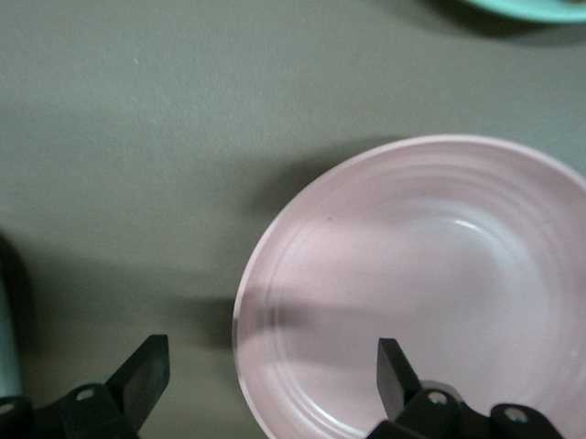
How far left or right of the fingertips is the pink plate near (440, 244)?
8.6 cm right
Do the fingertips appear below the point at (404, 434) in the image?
no
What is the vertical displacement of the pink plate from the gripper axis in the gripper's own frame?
4.9 cm up
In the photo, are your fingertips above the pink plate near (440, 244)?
no
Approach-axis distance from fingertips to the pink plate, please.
2.6 cm
